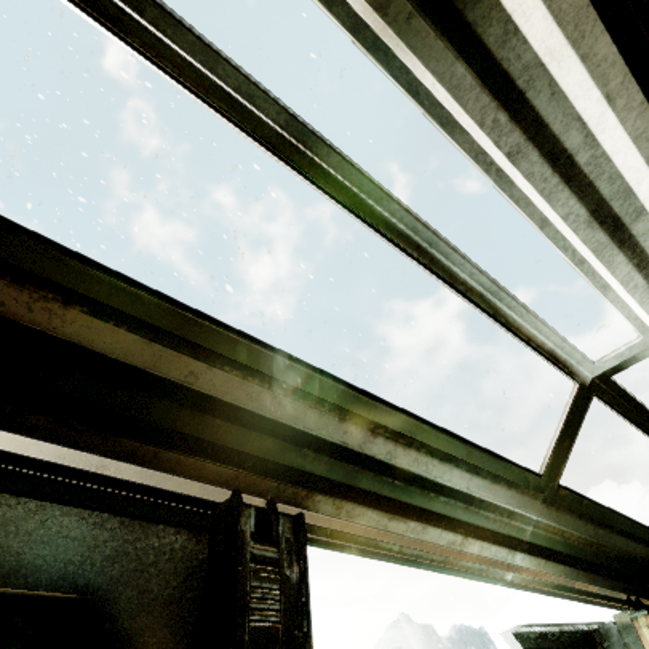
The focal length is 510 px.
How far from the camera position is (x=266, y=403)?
1854 mm

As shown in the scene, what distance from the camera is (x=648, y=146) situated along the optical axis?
6.15 ft

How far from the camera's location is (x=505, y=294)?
7.80ft

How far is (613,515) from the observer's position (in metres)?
3.28

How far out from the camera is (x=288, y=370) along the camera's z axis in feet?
6.19

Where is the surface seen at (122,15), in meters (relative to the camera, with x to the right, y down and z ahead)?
(-0.54, -0.83, 1.51)

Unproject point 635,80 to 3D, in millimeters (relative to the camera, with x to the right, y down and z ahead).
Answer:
(1038, -802, 1706)

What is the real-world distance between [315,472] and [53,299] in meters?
1.09

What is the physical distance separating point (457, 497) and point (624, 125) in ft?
5.71

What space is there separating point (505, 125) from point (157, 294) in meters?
1.30

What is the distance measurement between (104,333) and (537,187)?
5.34ft

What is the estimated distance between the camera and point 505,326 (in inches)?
97.2

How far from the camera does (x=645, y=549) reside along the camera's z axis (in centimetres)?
360

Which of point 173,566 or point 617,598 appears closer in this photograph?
point 173,566

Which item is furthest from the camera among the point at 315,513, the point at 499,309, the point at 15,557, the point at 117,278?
the point at 499,309

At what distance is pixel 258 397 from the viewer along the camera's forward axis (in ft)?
6.02

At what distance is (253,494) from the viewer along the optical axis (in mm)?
1865

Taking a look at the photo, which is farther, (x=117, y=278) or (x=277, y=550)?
(x=277, y=550)

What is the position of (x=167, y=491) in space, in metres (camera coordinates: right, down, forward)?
(-0.52, 0.56, 1.70)

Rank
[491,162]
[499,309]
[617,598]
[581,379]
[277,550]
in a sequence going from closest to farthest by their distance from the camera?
1. [277,550]
2. [491,162]
3. [499,309]
4. [581,379]
5. [617,598]

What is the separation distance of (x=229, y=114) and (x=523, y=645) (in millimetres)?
4234

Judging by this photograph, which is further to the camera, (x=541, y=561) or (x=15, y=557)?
(x=541, y=561)

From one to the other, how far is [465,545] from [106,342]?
2.00 metres
